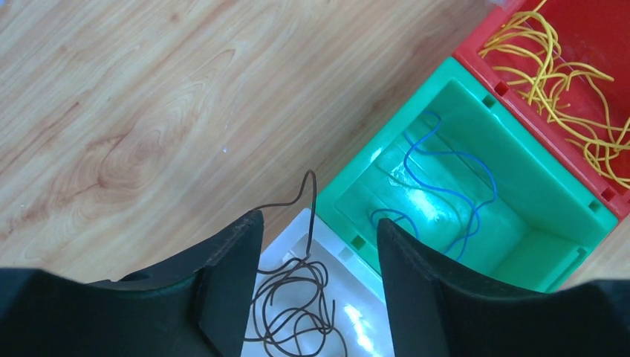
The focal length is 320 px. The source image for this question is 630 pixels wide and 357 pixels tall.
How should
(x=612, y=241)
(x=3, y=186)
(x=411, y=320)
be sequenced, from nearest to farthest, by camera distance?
(x=411, y=320), (x=3, y=186), (x=612, y=241)

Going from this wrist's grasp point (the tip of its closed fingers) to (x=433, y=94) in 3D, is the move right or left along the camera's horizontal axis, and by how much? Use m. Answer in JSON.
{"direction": "right", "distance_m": 0.065}

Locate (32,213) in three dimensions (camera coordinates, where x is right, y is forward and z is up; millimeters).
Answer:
(-228, 251, -25)

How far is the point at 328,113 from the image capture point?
26.0 cm

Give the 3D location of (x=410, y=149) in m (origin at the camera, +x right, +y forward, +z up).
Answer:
(0.072, 0.259, 0.026)

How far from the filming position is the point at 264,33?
25.7 cm

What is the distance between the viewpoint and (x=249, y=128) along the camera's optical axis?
25.8 centimetres

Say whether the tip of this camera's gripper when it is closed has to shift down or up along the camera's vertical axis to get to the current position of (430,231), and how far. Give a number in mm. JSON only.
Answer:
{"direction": "down", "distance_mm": 22}

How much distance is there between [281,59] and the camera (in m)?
0.258

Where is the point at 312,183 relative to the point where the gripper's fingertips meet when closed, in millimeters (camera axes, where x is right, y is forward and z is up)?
(-6, 111, 17)

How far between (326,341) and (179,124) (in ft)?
0.687

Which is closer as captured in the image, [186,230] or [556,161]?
[556,161]

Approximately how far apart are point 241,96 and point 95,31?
12.6 cm

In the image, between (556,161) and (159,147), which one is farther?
(159,147)

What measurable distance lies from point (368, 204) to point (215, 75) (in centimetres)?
16.0

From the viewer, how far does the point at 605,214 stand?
0.188 metres

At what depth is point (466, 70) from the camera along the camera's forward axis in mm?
185

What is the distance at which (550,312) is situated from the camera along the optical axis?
41mm

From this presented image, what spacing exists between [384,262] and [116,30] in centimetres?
27.3

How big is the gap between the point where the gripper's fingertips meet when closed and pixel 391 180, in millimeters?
126

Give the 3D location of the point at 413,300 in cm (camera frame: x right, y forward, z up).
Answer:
(2.6, 8.8, -3.3)

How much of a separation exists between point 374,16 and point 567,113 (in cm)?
17.7

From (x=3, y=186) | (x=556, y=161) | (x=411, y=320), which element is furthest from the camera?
(x=3, y=186)

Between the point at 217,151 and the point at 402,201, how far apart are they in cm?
15.4

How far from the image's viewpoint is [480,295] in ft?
0.196

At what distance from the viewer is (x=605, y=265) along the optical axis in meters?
0.270

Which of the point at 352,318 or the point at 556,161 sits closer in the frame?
the point at 556,161
